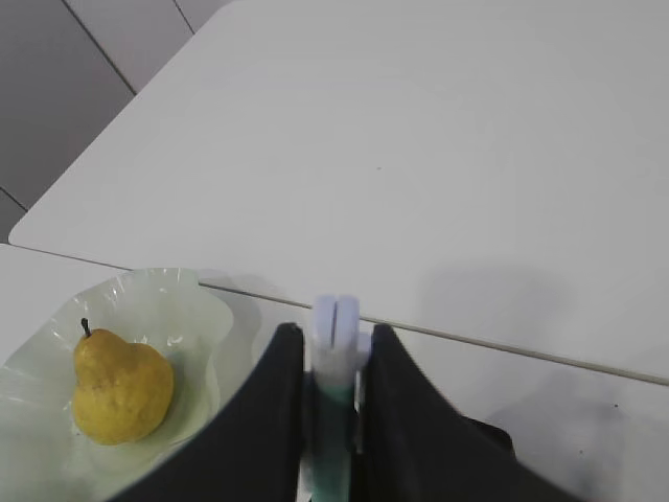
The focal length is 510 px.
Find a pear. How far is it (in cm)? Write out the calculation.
Location: (123, 391)
Endpoints: (76, 377), (171, 400)
Size in pixels = √((171 - 76)² + (400 - 377)²) = 98 px
Real size ≈ 6.9 cm
Depth = focal length · real size / size in pixels = 510 · 6.9 / 98 = 35.9 cm
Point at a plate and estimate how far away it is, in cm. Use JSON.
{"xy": [159, 307], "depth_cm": 45.4}
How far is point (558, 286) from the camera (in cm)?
37.0
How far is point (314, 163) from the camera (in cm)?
57.1
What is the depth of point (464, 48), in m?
0.62
